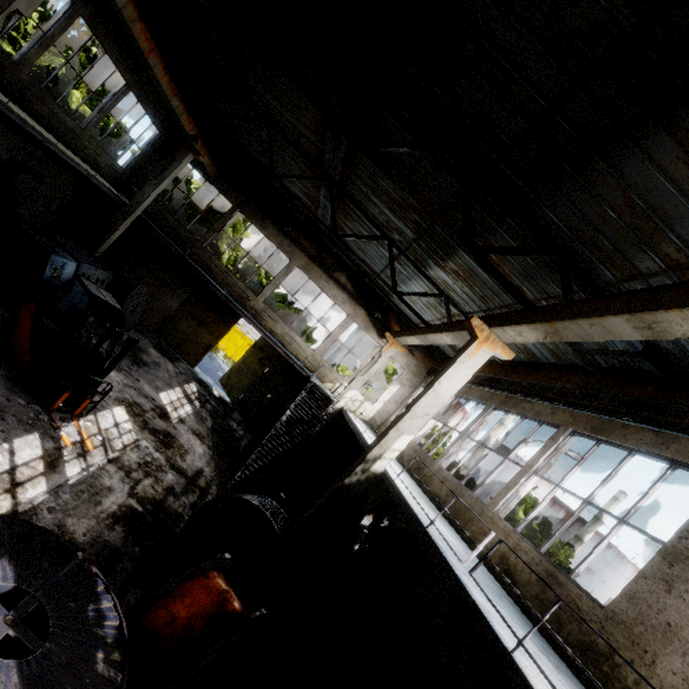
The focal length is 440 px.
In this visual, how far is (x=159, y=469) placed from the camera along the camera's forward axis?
1089 centimetres

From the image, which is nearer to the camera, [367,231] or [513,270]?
[513,270]

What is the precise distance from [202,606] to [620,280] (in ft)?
27.9

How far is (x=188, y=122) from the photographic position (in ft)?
56.3

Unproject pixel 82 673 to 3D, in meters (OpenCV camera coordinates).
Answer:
(-2.02, 2.52, 3.23)

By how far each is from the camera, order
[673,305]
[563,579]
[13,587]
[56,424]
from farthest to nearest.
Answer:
1. [56,424]
2. [563,579]
3. [673,305]
4. [13,587]

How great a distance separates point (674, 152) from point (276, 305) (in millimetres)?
41605

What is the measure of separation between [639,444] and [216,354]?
3032 cm

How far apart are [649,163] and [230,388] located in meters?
21.0

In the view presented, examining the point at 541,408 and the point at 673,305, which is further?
the point at 541,408

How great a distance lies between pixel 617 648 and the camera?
5.97m

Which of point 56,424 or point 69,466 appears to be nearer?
point 69,466

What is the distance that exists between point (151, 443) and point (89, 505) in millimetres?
4090

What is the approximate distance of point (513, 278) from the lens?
11.3m

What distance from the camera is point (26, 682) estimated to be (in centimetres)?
288

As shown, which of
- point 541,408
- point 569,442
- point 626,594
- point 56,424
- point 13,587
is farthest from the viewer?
point 541,408

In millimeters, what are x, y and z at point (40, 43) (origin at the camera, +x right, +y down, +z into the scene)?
(-9413, -9298, 13227)

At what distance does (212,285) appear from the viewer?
2000 cm

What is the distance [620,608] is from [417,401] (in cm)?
471

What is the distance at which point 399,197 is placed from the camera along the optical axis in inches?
496

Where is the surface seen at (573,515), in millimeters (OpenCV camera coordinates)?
(4194, 3161, 8428)

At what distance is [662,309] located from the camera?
520cm

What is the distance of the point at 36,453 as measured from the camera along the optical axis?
770 centimetres
